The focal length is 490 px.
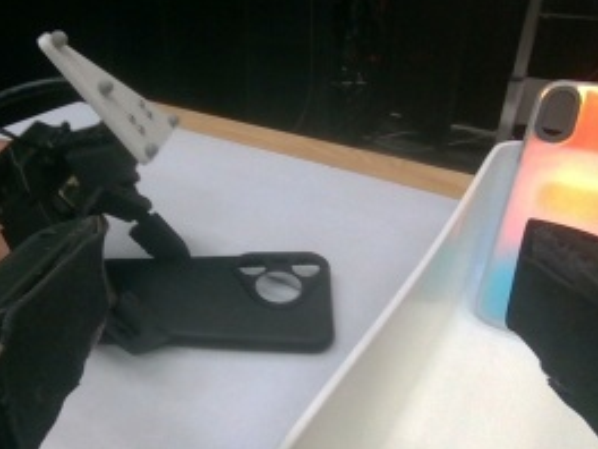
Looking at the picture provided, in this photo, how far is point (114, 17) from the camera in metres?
1.388

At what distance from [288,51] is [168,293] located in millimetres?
1332

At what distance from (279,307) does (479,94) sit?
1.911 meters

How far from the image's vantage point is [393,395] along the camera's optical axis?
0.221m

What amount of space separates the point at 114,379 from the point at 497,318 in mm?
224

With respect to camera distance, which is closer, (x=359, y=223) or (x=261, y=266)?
(x=261, y=266)

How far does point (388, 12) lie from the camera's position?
1985 millimetres

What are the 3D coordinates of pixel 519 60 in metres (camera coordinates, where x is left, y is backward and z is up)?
(-0.665, -1.538, 0.498)

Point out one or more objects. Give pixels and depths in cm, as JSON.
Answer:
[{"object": "white tray", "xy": [411, 397], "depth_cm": 25.4}]

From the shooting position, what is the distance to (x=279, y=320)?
0.292 metres

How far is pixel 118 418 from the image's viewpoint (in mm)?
244

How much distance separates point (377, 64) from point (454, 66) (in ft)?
1.576

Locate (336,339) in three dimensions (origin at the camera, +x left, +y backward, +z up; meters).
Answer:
(-0.021, -0.296, -0.068)

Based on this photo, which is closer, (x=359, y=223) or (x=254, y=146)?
(x=359, y=223)

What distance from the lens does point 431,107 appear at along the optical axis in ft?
6.082

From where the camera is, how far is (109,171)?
259mm

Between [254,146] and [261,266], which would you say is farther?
[254,146]

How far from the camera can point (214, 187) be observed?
45.4 cm
